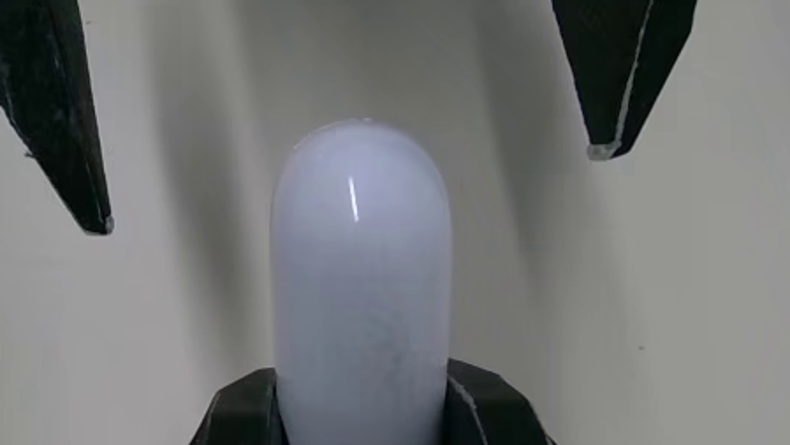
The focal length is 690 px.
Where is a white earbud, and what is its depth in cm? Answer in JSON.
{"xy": [361, 208], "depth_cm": 7.1}
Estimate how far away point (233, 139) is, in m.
0.173
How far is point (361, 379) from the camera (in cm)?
7.4
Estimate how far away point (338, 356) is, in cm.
7.3
